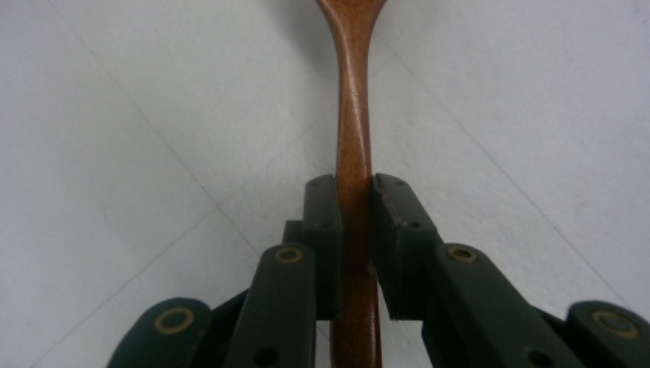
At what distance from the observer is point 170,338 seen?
53mm

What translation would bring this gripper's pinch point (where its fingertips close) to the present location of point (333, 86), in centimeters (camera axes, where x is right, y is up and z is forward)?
(-0.5, 4.5, 2.1)

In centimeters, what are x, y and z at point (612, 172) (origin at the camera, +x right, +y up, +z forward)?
(11.3, 0.4, 12.9)

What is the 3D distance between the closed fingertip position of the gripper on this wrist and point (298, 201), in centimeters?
2.7

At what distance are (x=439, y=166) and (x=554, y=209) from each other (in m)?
0.05

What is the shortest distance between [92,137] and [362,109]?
0.11 m

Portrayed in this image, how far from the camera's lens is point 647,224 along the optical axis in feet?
0.42

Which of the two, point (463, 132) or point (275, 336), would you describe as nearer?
point (275, 336)

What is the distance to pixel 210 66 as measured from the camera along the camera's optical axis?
134 mm

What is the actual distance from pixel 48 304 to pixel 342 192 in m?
0.13

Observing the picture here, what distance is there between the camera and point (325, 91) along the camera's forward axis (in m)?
0.13

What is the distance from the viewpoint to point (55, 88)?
0.14 meters

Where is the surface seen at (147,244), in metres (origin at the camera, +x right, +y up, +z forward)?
(-0.070, -0.024, 0.131)

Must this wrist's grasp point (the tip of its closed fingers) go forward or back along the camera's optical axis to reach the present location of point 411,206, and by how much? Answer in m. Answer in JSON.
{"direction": "back", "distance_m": 0.032}

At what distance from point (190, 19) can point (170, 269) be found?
3.98 inches

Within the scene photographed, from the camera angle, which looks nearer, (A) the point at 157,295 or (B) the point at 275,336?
(B) the point at 275,336

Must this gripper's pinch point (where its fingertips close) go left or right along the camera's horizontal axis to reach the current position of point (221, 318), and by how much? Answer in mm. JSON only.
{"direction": "left", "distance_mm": 28}

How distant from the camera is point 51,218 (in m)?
0.13

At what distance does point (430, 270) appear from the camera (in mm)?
70

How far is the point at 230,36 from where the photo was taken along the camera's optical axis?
0.14m

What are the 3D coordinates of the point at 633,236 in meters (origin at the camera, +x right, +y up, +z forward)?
(0.120, -0.021, 0.128)

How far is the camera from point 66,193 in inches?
5.22

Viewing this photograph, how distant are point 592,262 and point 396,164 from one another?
0.278ft

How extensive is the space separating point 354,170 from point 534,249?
0.280 feet

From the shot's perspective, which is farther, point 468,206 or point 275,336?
point 468,206
